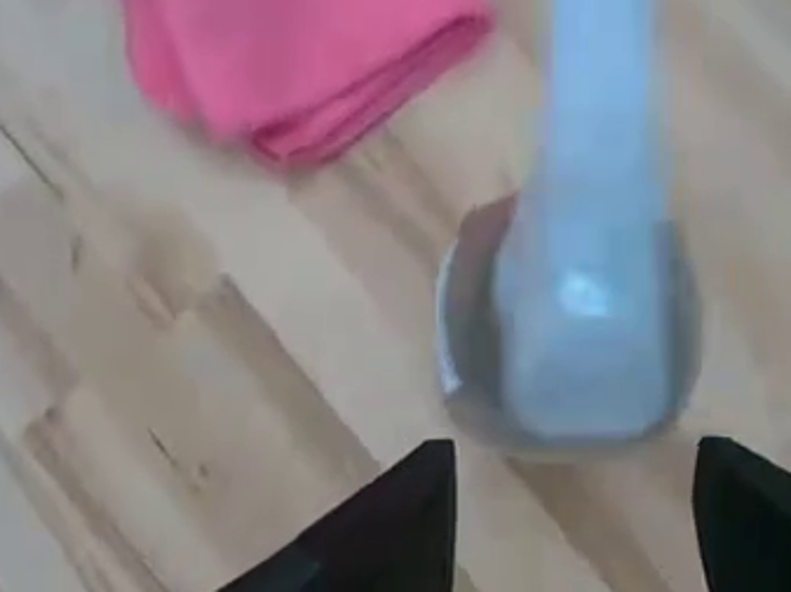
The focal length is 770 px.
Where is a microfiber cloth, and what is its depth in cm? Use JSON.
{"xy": [303, 17], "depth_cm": 35.5}
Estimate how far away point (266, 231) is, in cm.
36.6
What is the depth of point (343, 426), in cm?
35.4
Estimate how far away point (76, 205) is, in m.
0.372
